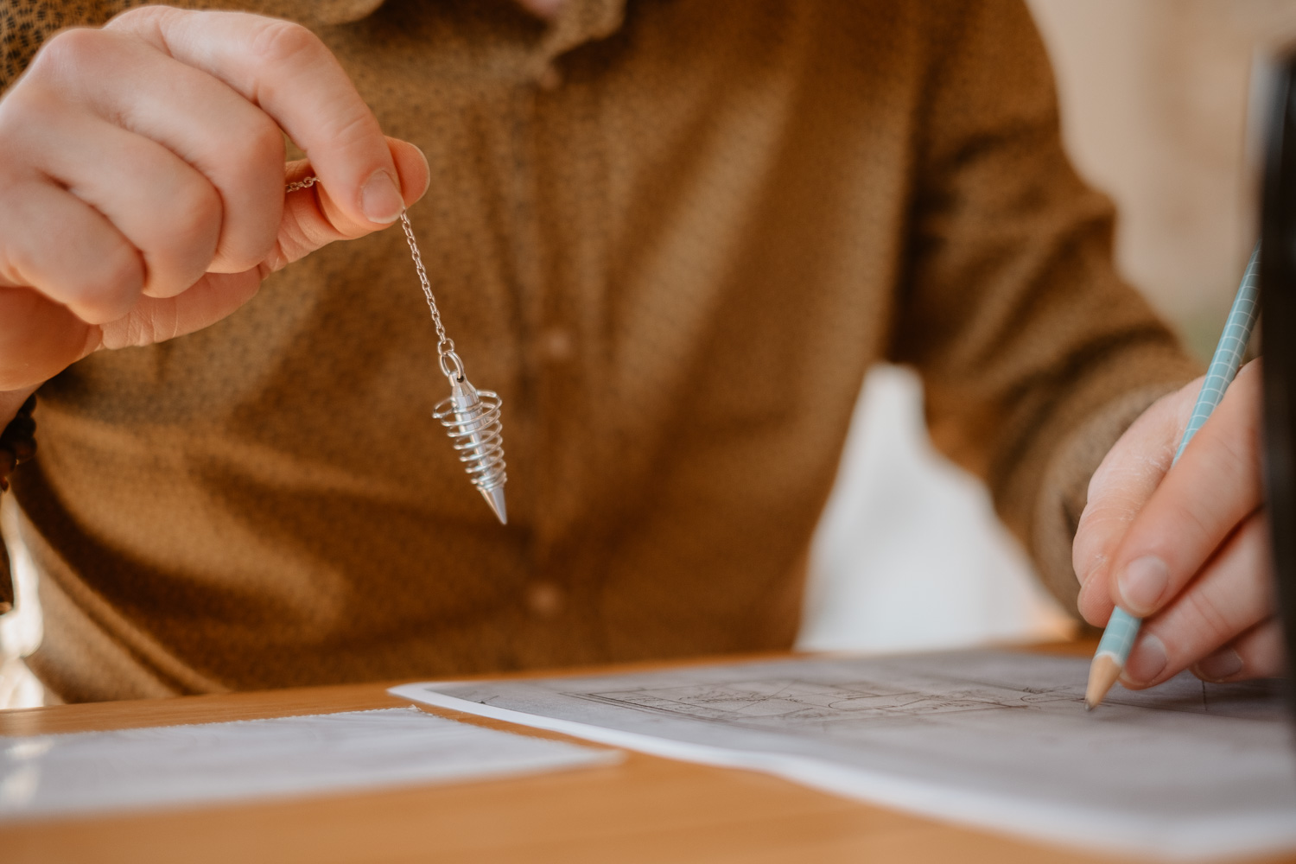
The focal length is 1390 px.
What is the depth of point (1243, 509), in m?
0.298
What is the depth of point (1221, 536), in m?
0.297
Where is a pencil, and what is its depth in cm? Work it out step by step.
Location: (1202, 412)
Opposite edges: (1089, 708), (1256, 249)
Size in pixels = √((1256 - 1089)² + (708 - 249)²) = 488 px
Actual size ≈ 11.5 cm
Depth = focal length × actual size / size in pixels = 1390 × 11.5 / 488 = 32.8 cm
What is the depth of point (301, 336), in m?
0.463
